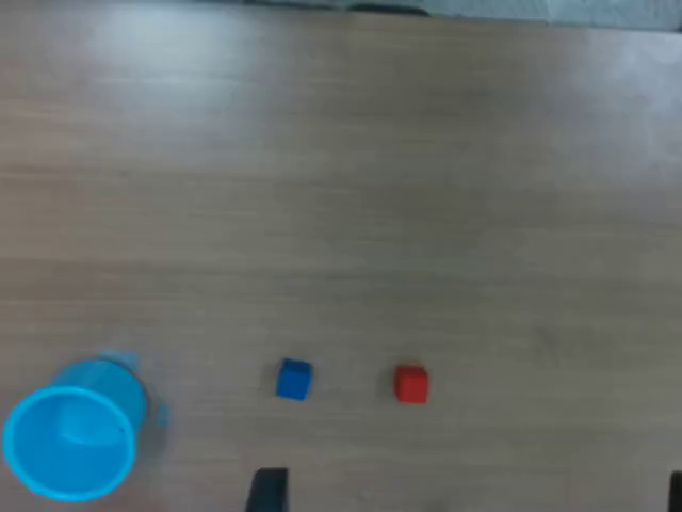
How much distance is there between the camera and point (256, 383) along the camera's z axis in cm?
58.2

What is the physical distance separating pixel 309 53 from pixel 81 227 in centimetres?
23.3

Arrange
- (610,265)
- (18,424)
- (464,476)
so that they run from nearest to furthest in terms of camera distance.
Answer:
(18,424) < (610,265) < (464,476)

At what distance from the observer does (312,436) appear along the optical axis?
60.0 cm

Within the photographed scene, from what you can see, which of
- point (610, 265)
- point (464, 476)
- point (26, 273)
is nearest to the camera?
point (26, 273)

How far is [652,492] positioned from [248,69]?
0.548 m

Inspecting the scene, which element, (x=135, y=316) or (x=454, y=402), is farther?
(x=454, y=402)

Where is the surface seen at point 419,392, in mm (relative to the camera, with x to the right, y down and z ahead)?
(69, 116, 566)

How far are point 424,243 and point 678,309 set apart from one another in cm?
24.2

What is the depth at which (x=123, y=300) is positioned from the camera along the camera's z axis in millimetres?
554

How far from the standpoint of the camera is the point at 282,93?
0.522 metres

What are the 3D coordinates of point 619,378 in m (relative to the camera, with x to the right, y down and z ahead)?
(0.258, 0.111, 0.607)

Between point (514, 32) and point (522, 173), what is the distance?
0.113 metres

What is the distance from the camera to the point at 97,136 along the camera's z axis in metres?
0.520

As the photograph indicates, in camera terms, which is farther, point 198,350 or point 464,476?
point 464,476

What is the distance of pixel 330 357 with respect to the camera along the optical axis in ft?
1.905

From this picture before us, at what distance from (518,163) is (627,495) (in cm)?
34.9

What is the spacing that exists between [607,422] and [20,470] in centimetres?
51.2

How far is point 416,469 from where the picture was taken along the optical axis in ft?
2.023

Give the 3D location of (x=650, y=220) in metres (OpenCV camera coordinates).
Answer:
(0.269, -0.033, 0.570)

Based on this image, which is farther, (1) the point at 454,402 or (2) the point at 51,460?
(1) the point at 454,402

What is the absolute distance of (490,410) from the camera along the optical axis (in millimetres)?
606

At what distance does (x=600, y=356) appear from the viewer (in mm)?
601
